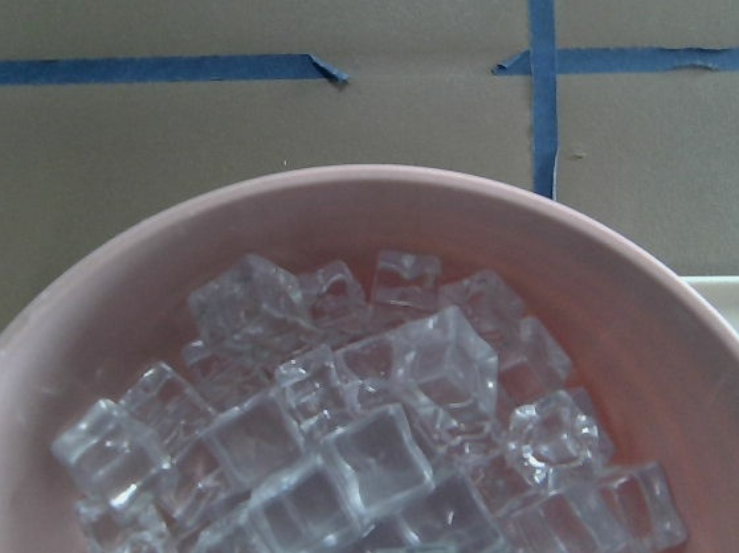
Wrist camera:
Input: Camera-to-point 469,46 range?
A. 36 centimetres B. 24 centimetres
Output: B.
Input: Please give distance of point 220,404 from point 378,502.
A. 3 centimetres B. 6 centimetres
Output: B.
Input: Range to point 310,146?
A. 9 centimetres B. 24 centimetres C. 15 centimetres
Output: B.
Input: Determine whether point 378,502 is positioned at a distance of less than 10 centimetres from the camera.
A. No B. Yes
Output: A.
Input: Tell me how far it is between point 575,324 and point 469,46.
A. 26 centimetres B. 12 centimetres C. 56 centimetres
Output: B.
